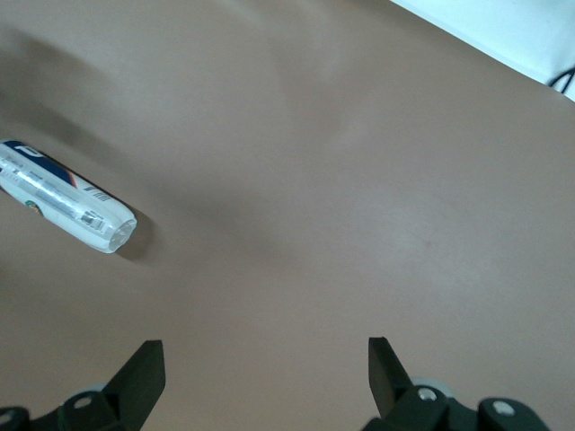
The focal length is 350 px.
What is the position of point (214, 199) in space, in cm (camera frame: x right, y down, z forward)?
(-11.4, -2.6, 52.6)

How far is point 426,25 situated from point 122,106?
0.466 metres

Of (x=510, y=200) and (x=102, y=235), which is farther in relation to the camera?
(x=510, y=200)

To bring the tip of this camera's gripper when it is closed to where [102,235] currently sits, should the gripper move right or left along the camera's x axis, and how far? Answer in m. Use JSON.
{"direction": "left", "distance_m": 0.243}

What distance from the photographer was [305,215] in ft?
1.704

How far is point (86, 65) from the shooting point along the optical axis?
1.737 feet

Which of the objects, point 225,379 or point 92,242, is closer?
point 92,242

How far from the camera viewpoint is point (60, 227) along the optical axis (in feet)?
1.604

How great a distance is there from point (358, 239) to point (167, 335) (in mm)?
329

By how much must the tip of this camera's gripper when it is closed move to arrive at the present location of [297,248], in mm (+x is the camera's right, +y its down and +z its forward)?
(23, -13, 358)

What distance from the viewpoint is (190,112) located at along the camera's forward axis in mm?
523

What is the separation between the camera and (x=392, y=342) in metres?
0.518

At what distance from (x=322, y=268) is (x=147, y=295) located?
27.4cm

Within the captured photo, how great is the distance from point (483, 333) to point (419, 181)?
0.244m

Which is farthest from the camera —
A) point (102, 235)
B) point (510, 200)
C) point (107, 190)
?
point (107, 190)

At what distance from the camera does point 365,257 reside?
1.694 feet

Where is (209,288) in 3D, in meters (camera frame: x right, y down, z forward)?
(-0.122, 0.110, 0.532)

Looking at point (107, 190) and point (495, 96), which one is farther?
point (107, 190)

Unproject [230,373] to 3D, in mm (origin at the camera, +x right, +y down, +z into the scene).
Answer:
(-92, 242, 535)

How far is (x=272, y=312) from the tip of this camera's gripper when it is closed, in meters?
0.375

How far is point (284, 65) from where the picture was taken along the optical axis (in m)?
0.512

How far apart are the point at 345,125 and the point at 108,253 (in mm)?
413

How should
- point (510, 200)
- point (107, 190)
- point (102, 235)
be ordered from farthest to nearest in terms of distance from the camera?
point (107, 190) → point (510, 200) → point (102, 235)

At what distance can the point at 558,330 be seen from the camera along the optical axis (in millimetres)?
502

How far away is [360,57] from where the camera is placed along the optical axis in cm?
50.4

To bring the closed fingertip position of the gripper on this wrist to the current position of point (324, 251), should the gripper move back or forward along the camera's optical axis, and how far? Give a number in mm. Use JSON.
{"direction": "forward", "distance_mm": 356}

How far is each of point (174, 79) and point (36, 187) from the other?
9.68 inches
